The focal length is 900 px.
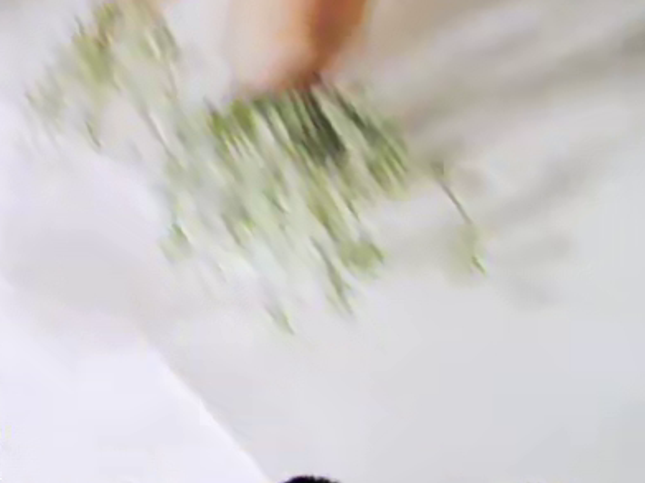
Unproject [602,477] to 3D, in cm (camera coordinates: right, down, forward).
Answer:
(9.0, 8.0, 34.0)

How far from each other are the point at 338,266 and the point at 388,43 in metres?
0.10

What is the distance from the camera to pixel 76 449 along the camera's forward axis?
465mm

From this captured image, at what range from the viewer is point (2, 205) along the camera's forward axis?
1.736 ft

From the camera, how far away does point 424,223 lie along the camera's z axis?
1.308ft

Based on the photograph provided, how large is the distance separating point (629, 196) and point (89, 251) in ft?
0.87

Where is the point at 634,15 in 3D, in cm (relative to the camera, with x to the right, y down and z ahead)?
(10.5, -8.0, 36.8)

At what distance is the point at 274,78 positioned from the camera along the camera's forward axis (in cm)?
45.4

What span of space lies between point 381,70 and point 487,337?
0.419 ft

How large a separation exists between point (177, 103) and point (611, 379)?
9.81 inches

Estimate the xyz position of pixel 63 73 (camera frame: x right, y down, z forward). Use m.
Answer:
(-0.153, -0.102, 0.526)

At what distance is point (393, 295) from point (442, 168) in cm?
5.6

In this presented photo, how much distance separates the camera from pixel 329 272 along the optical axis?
16.42 inches

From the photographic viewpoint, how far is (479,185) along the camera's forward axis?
38.9cm

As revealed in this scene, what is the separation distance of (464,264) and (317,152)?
90 mm

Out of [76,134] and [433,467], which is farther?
[76,134]

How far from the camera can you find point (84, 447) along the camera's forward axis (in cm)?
46.2

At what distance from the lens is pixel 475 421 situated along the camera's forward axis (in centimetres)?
36.8

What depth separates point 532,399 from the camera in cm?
36.0
